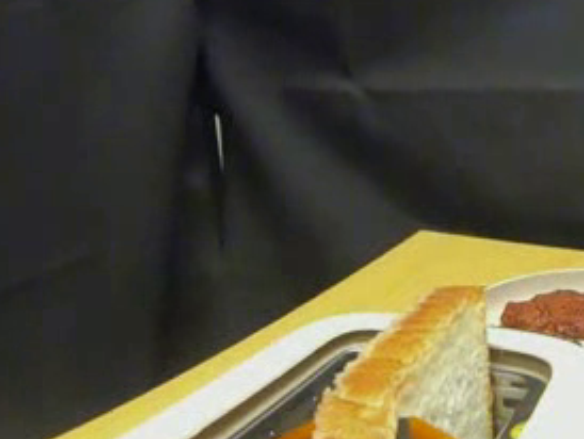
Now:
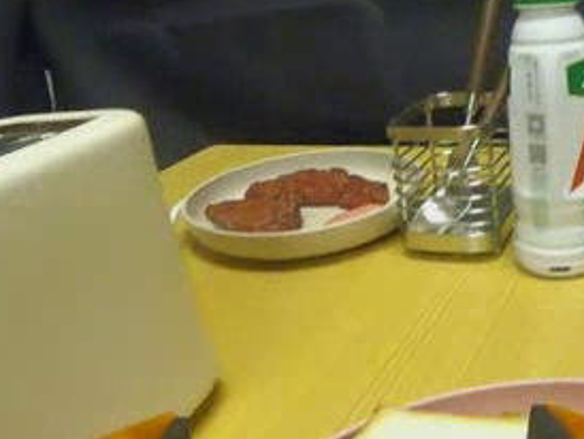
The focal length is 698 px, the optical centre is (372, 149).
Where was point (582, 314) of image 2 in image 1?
out of view
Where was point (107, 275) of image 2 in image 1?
out of view
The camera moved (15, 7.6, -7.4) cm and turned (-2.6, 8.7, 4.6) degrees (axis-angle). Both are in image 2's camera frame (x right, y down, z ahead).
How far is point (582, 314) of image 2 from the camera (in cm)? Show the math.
In image 1: out of view, so can't triangulate
Depth ~ 38.1 cm
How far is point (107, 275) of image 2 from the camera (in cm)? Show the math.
In image 1: out of view, so can't triangulate
Depth ~ 27.1 cm
